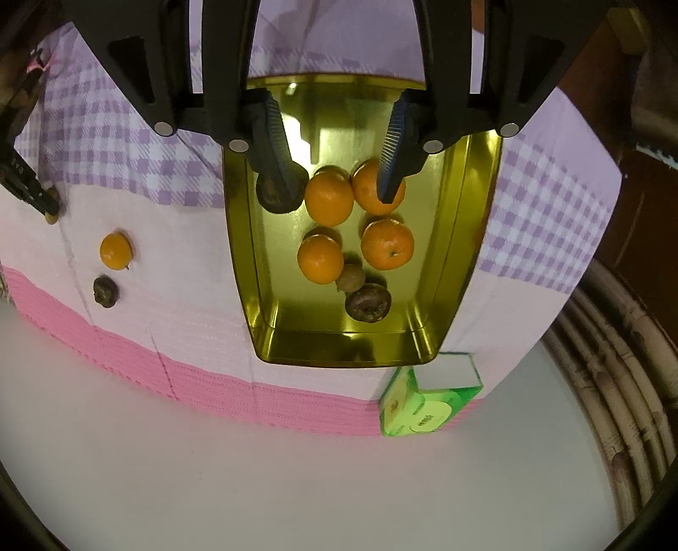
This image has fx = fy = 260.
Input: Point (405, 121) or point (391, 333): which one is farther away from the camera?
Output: Point (391, 333)
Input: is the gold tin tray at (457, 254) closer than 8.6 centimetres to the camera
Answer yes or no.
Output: No
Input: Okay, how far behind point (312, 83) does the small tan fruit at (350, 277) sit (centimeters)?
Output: ~6.4 centimetres
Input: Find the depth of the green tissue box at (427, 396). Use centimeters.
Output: ~25.4 centimetres
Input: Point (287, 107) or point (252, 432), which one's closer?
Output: Point (287, 107)
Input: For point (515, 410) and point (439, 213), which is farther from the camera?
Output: Point (515, 410)
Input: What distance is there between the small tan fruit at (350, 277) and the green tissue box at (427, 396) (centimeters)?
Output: ~16.8 centimetres
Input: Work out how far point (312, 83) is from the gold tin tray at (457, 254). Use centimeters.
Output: ~17.6 centimetres
